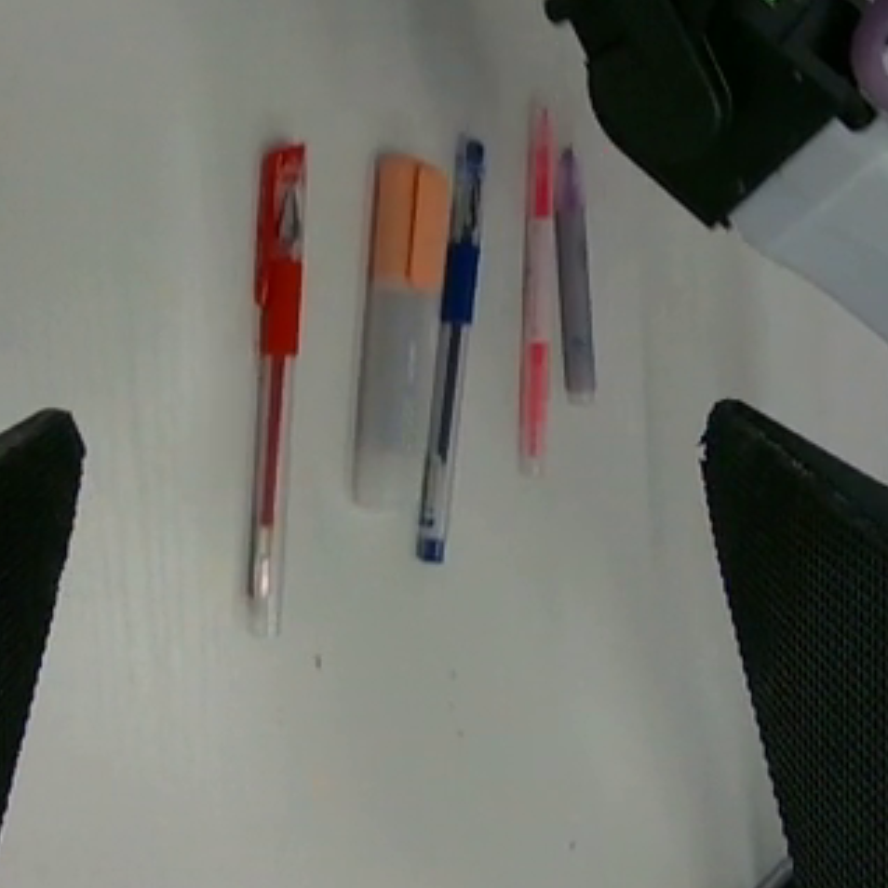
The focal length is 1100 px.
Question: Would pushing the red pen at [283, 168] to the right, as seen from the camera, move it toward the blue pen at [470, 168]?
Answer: Yes

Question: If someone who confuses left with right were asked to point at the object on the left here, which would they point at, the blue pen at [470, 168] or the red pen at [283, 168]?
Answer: The blue pen

